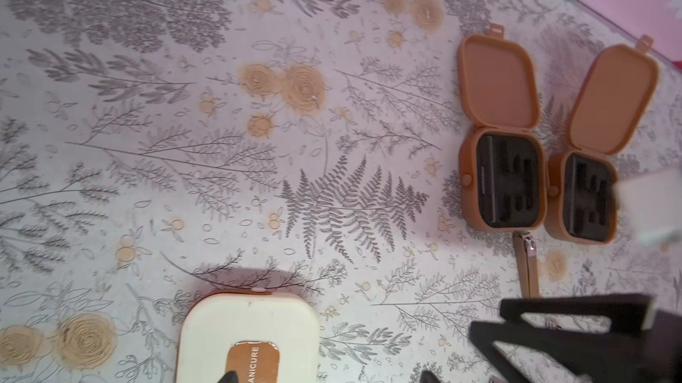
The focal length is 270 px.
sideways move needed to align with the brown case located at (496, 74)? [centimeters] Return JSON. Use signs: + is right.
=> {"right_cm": 18.9}
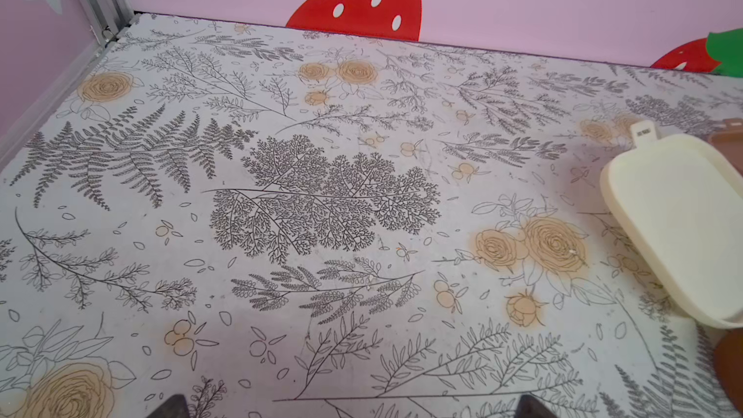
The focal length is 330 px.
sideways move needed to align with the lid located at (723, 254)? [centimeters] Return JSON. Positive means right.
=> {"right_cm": 22.3}
